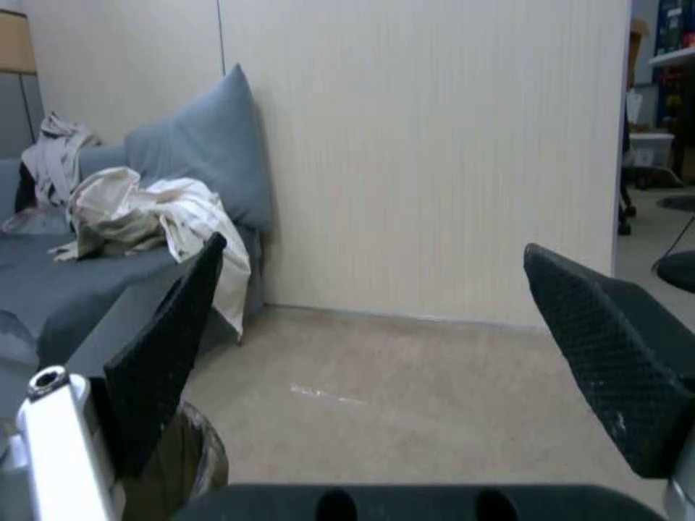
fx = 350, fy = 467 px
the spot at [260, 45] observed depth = 1.222 m
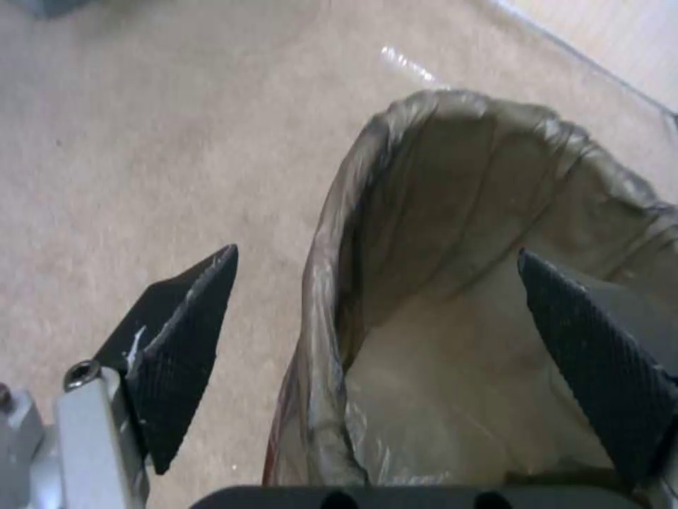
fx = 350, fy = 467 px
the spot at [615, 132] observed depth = 0.761 m
